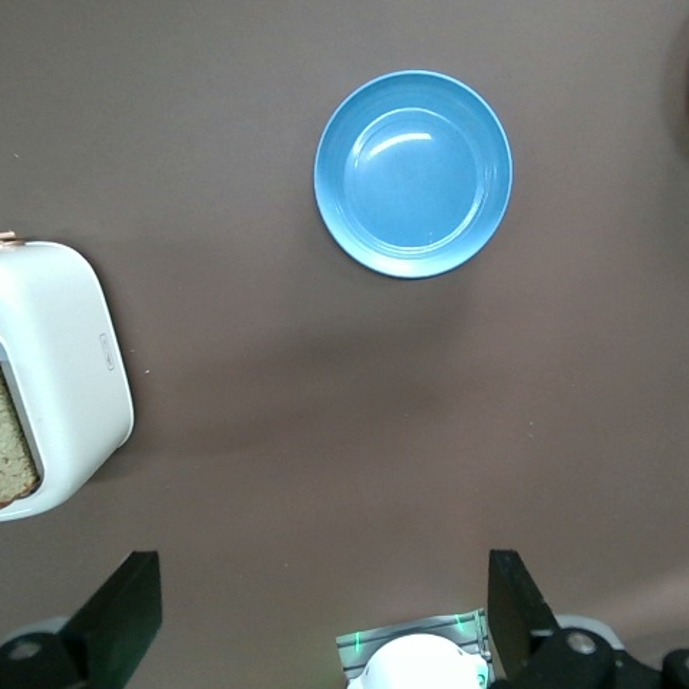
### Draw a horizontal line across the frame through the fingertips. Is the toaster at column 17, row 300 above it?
Yes.

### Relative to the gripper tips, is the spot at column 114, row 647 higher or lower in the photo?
The spot at column 114, row 647 is lower in the photo.

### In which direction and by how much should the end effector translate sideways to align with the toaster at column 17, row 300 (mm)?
About 261mm to the left, I think.

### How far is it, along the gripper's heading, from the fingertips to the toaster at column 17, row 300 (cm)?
Looks like 27.6cm.

